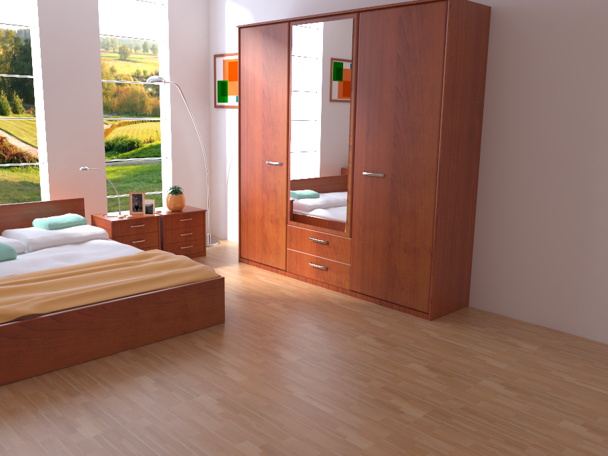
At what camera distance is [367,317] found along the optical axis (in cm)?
387

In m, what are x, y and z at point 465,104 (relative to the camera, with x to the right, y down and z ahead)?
(1.02, -0.78, 3.71)

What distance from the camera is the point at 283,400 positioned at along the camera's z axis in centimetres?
274

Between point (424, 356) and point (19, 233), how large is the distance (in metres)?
3.07

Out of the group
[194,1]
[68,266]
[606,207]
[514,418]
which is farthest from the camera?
[194,1]

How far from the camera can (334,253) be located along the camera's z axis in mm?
4385

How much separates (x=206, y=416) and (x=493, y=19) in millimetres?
2935

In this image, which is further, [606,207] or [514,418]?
[606,207]

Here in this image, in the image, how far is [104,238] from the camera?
180 inches

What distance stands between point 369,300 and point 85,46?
127 inches

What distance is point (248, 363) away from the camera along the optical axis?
3.13 metres

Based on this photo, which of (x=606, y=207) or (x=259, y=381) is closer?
(x=259, y=381)

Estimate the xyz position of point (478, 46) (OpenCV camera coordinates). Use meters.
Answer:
(1.10, -1.14, 3.72)

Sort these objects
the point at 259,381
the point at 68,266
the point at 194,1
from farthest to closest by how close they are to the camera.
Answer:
the point at 194,1 → the point at 68,266 → the point at 259,381

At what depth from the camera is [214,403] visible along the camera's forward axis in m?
2.70

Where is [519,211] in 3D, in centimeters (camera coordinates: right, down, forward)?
(138, -10, 378)

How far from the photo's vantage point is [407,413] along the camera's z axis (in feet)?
8.64

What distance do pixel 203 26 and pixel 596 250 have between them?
4184mm

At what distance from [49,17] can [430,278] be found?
368 centimetres

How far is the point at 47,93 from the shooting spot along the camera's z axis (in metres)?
4.92

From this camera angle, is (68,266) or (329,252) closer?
(68,266)

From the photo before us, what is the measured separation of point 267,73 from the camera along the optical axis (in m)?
4.67

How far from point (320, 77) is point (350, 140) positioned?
529mm
